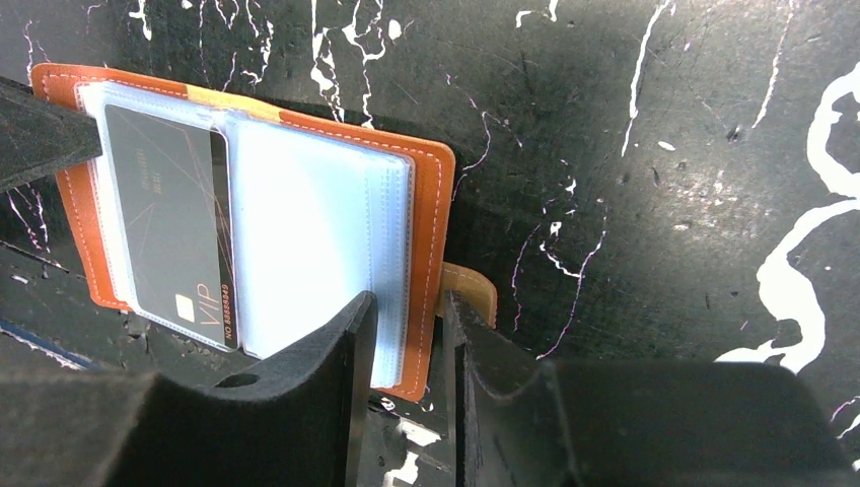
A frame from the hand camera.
To center the gripper on the black card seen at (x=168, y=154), go left or right?
=> Left
How far to the left or right of where the gripper is pointing is the card holder seen at (x=434, y=276)?
=> 0.4 inches right
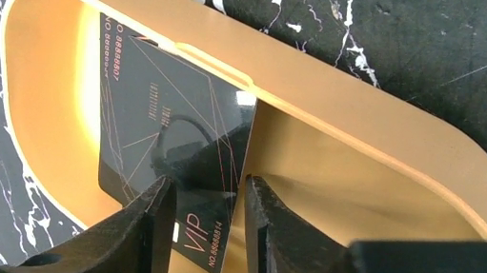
To center the gripper on the black card, go left or right?
=> Left
How far to the left or right of where the gripper is pointing is the tan tray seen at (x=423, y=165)?
=> 2.0 inches right
